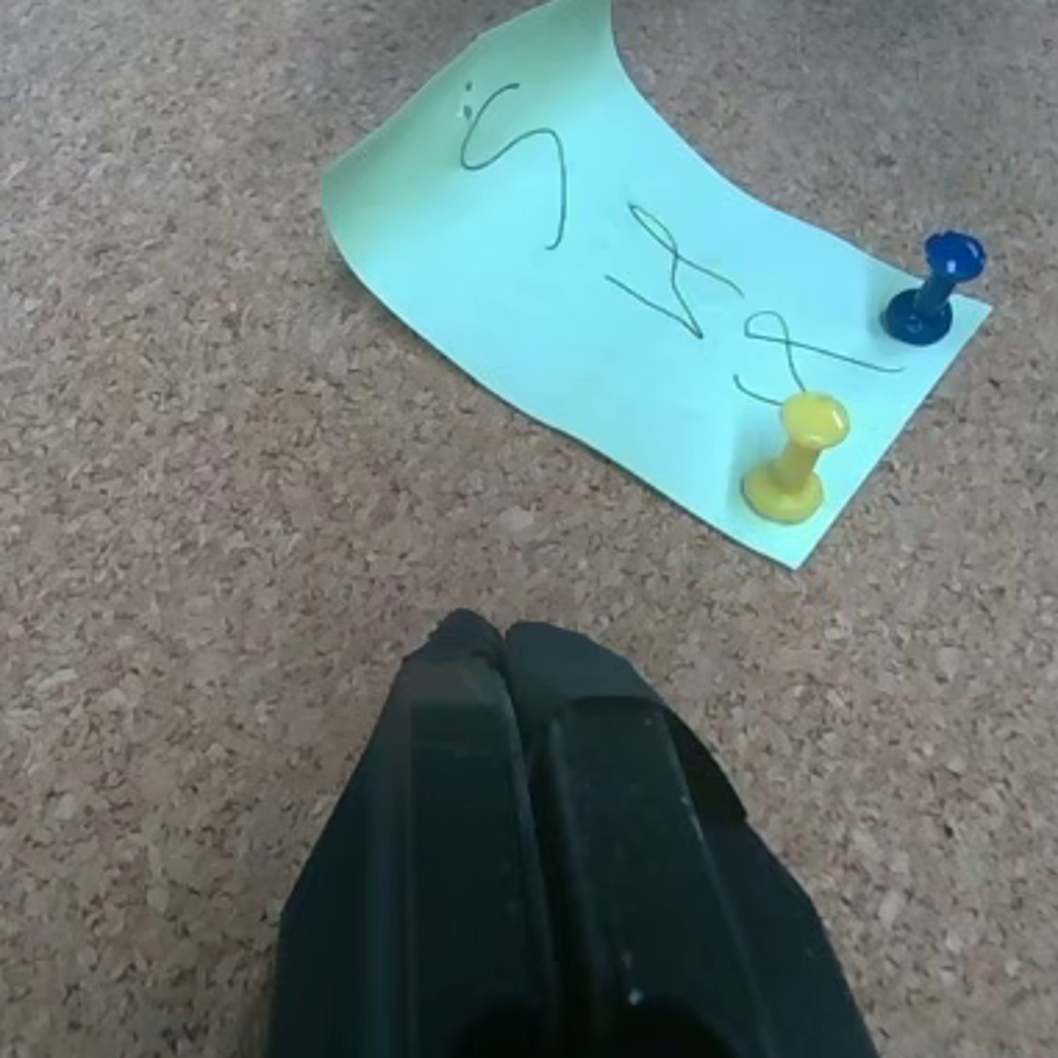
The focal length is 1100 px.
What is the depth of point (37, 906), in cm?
9.5
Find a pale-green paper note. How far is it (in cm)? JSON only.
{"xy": [634, 284], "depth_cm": 13.8}
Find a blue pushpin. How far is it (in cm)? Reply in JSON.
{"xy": [937, 284], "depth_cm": 12.5}
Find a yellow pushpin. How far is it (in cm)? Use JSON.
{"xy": [792, 459], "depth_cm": 11.1}
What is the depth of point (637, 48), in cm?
16.6
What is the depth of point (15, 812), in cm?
10.0
